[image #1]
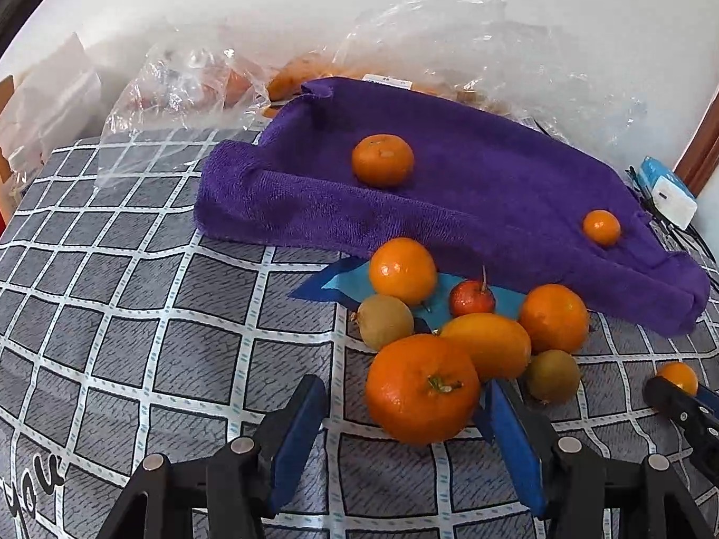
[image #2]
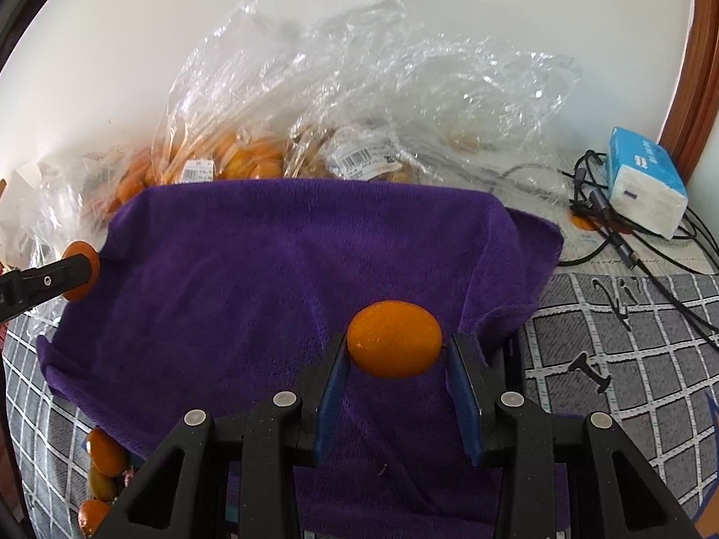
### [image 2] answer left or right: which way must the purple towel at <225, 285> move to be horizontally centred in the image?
right

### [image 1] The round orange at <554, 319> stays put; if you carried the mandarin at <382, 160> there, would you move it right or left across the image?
right

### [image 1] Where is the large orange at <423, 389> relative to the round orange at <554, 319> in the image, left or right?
left

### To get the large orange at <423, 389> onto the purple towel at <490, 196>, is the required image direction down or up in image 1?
up

